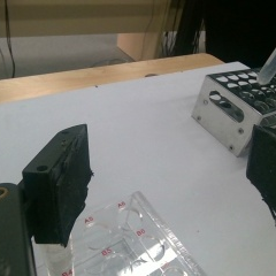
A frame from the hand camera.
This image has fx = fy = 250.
[INFO] farthest of the spot at [14, 40] and the metal rack at [245, 118]: The spot at [14, 40].
[INFO] farthest of the spot at [60, 152] and the spot at [197, 232]: The spot at [197, 232].
[INFO] farthest of the spot at [10, 181] and the spot at [216, 90]: The spot at [216, 90].
[INFO] farthest of the spot at [266, 205] and the spot at [12, 191]: The spot at [266, 205].
[INFO] the spot at [60, 152] ↔ the metal rack at [245, 118] distance: 28.7 cm.
